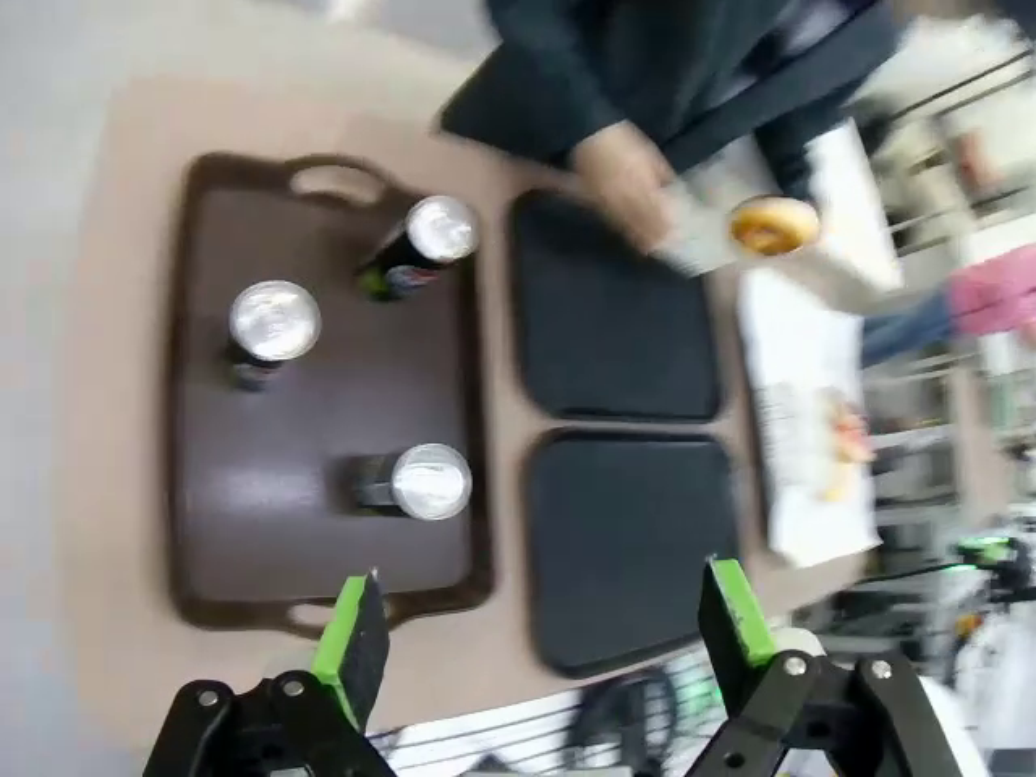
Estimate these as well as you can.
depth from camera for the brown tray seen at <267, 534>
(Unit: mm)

approx. 430 mm

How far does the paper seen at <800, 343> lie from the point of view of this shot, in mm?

approx. 874 mm

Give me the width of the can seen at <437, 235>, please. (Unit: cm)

approx. 4.4 cm

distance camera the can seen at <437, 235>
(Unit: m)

approx. 0.424 m

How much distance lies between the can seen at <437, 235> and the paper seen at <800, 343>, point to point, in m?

approx. 0.687 m

